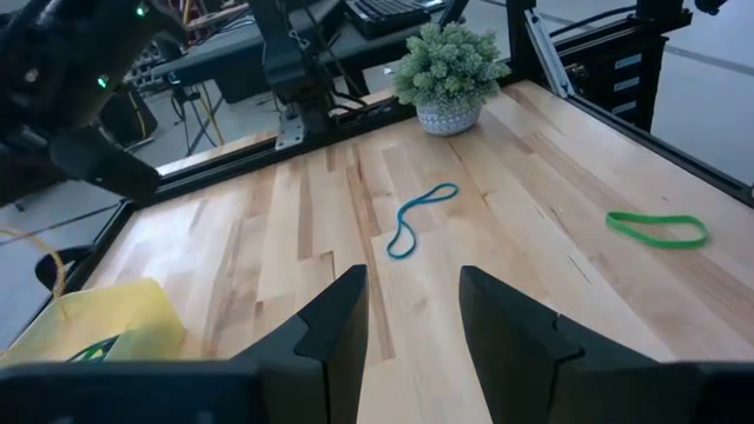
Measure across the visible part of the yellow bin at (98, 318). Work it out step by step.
True size: about 13.6 cm
Edges: (30, 324), (179, 318)
Size in pixels = sqrt((179 - 30)^2 + (324 - 318)^2) = 149 px
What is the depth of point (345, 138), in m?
0.652
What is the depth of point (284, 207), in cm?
52.9
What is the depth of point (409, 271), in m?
0.369
